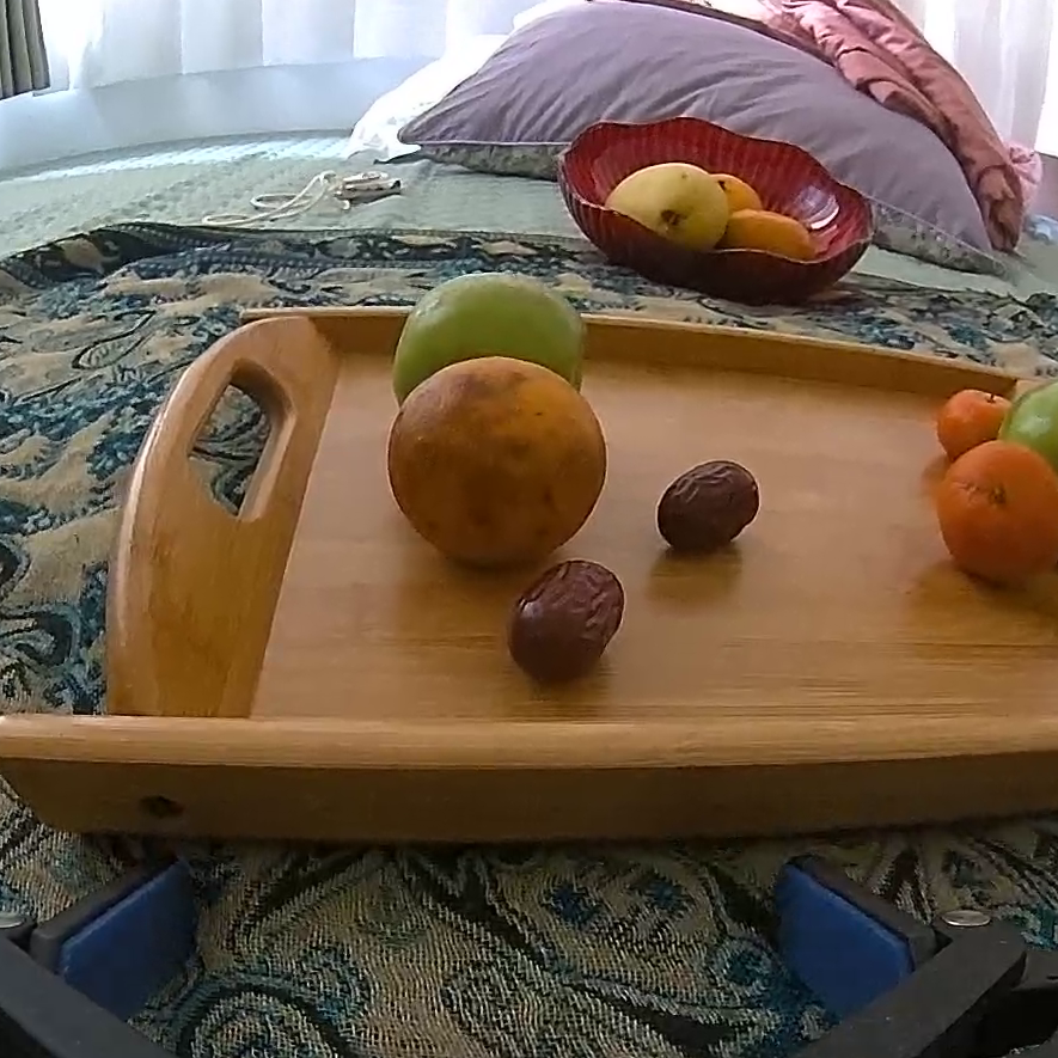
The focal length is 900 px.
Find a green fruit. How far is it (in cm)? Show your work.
Location: (495, 323)
Edge pixels: (398, 341), (582, 324)
Size in the image = √((582 − 398)² + (341 − 324)²) = 185 px
Real size ≈ 5.3 cm
Depth = focal length × real size ÷ size in the image = 900 × 5.3 ÷ 185 = 25.8 cm
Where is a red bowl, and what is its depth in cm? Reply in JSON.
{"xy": [684, 264], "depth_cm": 49.6}
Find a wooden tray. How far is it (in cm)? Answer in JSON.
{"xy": [734, 735], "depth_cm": 15.1}
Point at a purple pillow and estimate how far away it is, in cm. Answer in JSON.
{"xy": [674, 78], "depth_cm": 83.8}
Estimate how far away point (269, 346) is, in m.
0.287
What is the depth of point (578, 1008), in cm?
13.3
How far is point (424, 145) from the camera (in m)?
0.929
